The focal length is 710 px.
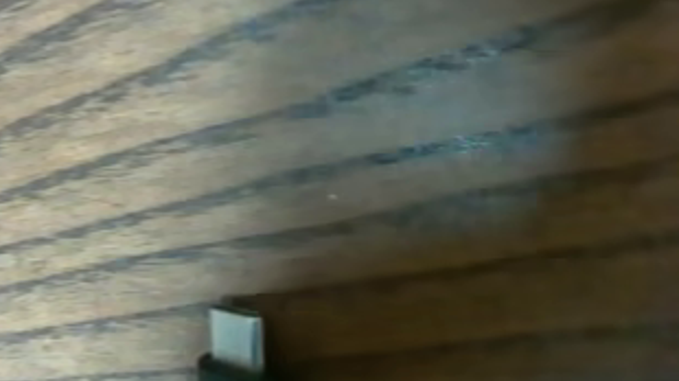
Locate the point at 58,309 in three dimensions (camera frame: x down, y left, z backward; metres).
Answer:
(0.018, 0.043, -0.103)

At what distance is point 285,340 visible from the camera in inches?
3.59

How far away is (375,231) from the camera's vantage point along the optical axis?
3.31 inches

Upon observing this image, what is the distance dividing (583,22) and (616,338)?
3.3 centimetres

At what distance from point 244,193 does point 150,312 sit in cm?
2.4

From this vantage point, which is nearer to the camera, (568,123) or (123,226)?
(568,123)

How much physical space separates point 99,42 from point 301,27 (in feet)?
0.090

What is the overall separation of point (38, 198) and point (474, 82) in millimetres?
62

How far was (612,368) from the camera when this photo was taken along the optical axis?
0.262 ft

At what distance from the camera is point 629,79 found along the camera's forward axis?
0.237ft

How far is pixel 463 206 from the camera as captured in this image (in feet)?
0.264

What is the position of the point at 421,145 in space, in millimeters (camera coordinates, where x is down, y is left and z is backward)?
(-5, -9, -80)

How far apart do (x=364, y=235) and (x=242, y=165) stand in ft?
0.057

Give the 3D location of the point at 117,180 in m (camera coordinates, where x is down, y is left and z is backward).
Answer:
(-0.001, 0.030, -0.093)

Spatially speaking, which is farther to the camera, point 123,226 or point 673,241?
point 123,226

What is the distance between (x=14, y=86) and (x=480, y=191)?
6.4 cm

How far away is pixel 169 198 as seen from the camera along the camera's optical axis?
9.2cm

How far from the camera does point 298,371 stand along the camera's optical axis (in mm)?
92

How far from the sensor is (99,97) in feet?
0.298

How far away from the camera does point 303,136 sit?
84 mm
